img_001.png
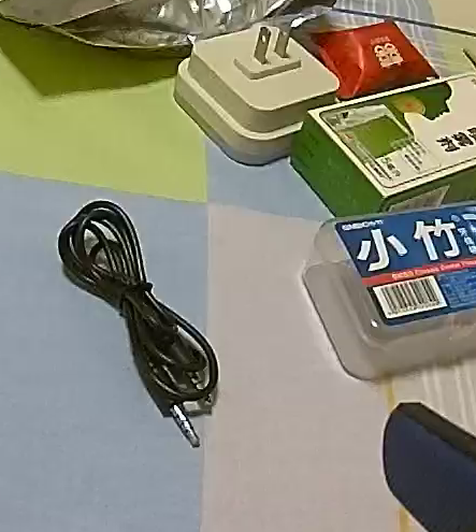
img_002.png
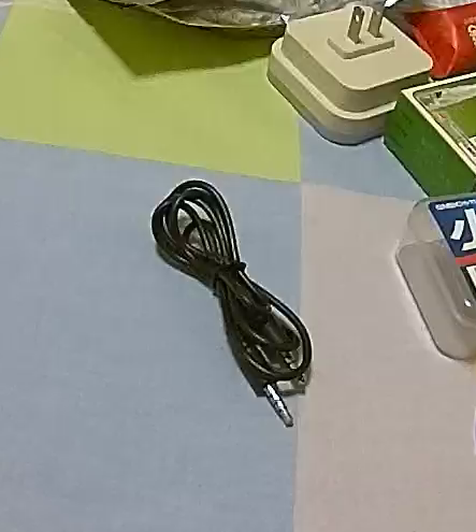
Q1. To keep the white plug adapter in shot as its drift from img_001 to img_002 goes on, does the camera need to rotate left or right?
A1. right

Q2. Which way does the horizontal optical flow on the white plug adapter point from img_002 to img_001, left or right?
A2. left

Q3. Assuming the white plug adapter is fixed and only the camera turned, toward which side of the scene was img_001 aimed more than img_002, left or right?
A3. right

